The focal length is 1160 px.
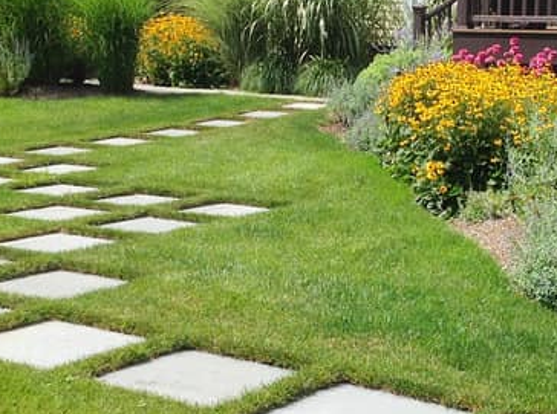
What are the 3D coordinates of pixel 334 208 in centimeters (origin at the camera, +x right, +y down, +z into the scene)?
(34, 1, 691)

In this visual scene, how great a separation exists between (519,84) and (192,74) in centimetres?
778

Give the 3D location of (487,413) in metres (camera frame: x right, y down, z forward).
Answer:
(0.66, 0.66, 3.63)

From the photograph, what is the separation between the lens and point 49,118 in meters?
11.3

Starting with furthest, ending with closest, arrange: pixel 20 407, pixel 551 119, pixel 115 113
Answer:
pixel 115 113
pixel 551 119
pixel 20 407

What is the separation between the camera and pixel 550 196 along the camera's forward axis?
6.05 metres

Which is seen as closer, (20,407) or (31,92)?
(20,407)

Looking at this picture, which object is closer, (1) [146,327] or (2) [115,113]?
(1) [146,327]

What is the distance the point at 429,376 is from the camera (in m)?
3.98

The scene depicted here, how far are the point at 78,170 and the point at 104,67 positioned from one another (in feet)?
15.0

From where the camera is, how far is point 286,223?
652 centimetres

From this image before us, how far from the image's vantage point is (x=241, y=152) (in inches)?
358

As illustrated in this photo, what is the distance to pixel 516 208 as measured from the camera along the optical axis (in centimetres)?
651

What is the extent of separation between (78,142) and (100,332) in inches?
217

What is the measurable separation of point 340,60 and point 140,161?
524 cm

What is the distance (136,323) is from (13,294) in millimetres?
760

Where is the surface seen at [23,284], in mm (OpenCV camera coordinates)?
(-1139, 353, 5352)

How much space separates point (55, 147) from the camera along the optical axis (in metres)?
9.81

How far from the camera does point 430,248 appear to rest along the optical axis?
5937mm

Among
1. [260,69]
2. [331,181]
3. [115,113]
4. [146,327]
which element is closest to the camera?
[146,327]

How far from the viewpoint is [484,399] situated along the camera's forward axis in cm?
375

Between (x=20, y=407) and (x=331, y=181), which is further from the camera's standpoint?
(x=331, y=181)

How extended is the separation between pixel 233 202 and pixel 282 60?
6.77 metres
